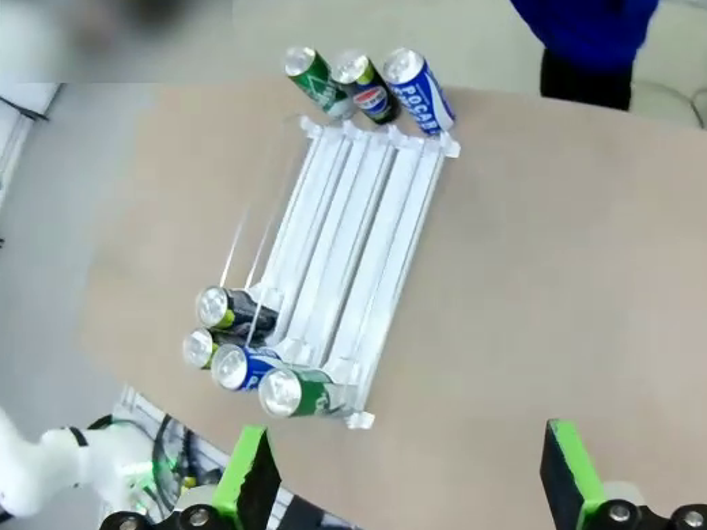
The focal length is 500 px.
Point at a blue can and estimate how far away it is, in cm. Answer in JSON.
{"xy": [238, 367], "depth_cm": 51.0}
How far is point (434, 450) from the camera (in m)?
0.560
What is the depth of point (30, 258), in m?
2.586
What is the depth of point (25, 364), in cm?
237.8
